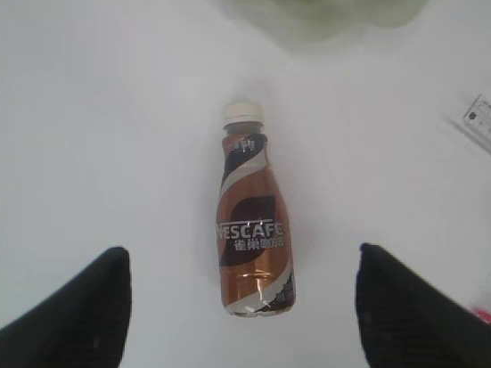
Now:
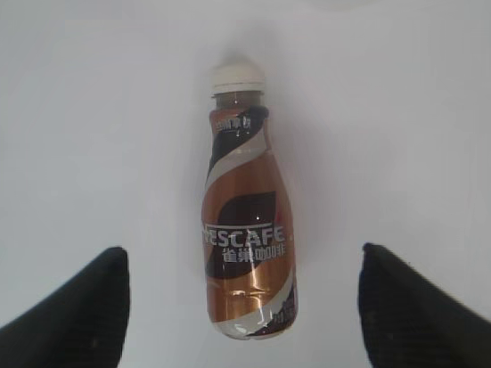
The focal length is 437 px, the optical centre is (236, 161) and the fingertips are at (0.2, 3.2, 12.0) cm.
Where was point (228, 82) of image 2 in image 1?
[236, 115]
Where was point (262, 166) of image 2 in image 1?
[263, 177]
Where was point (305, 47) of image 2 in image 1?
[292, 93]
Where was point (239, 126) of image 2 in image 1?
[245, 146]
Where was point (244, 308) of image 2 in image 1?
[252, 288]
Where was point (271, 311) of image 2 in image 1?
[274, 291]
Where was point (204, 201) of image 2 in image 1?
[218, 207]
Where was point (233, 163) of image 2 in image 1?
[241, 174]
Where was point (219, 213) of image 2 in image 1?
[231, 212]
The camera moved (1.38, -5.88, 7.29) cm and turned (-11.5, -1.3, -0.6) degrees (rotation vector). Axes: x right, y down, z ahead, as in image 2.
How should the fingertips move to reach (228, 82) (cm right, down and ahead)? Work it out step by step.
Match in image 1: (236, 115)
Lens distortion: small
With the camera's turn undone = (236, 115) rotated by (11.5, 1.3, 0.6) degrees = (247, 23)
Parallax in y = 23 - 82 = -59 px
Pixels from centre = 23 - 161 = -138 px
Depth = (focal length × move down - pixels from centre × move ahead) / parallax = (437 × (-5.88) - (-138) × 7.29) / (-59) = (-2569.56 - (-1006.02)) / (-59) = -1563.54 / (-59) = 26.5 cm
Right of the camera = (x - centre x) × depth / focal length = (228 - 236) × 26.5 / 437 = -0.5 cm
Down from the camera = (y - centre y) × depth / focal length = (82 - 161) × 26.5 / 437 = -4.8 cm
Offset = (right, down, depth) - fingertips = (-0.5, -4.8, 26.5) - (0.2, 3.2, 12.0) = (-0.7, -8.0, 14.5) cm
Between the fingers? no
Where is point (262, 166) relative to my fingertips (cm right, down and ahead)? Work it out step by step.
Match in image 1: (263, 177)
Lens distortion: small
With the camera's turn undone = (263, 177) rotated by (11.5, 1.3, 0.6) degrees = (274, 89)
Parallax in y = 89 - 166 = -77 px
Pixels from centre = 89 - 161 = -72 px
Depth = (focal length × move down - pixels from centre × move ahead) / parallax = (437 × (-5.88) - (-72) × 7.29) / (-77) = (-2569.56 - (-524.88)) / (-77) = -2044.68 / (-77) = 26.6 cm
Right of the camera = (x - centre x) × depth / focal length = (262 - 236) × 26.6 / 437 = 1.6 cm
Down from the camera = (y - centre y) × depth / focal length = (166 - 161) × 26.6 / 437 = 0.3 cm
Offset = (right, down, depth) - fingertips = (1.6, 0.3, 26.6) - (0.2, 3.2, 12.0) = (1.4, -2.9, 14.6) cm
Between the fingers? no
